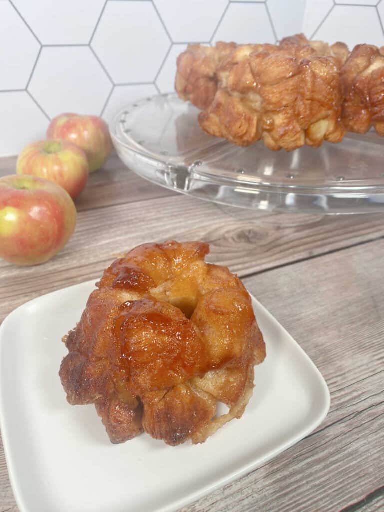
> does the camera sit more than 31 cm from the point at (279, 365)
yes
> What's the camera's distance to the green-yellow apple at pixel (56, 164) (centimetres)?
62.1 cm
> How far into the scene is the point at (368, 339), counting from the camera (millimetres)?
506 mm
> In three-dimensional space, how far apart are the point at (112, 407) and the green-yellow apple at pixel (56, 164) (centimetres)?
27.2 cm
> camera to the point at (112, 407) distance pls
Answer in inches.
16.8 in
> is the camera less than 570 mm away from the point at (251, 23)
no
